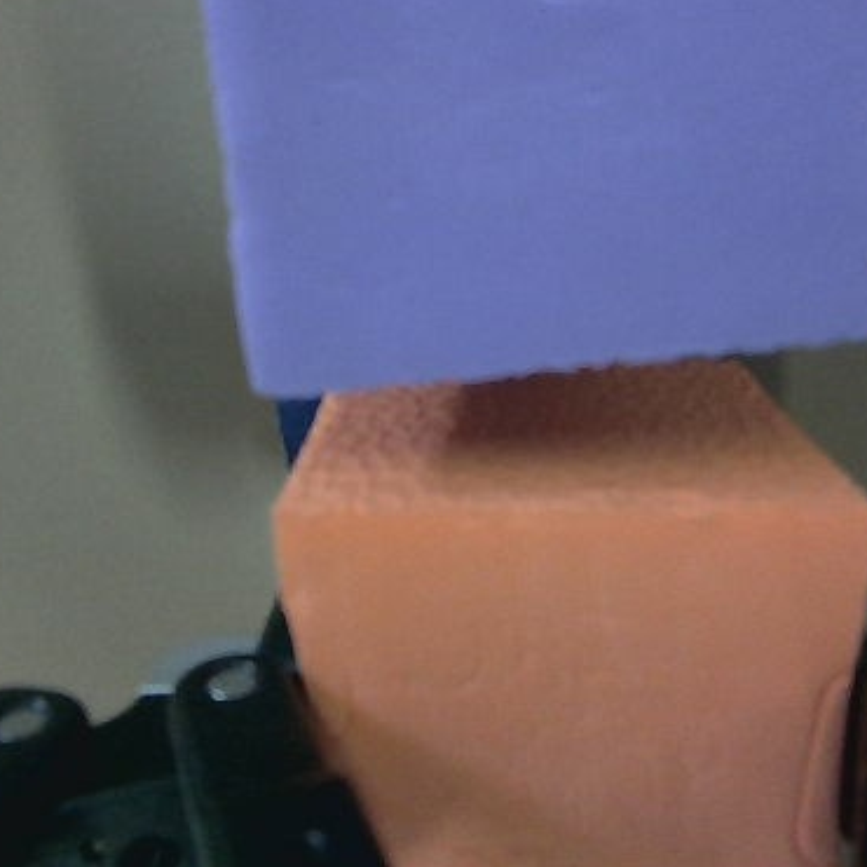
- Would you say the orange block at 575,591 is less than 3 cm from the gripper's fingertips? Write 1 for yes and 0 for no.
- 0
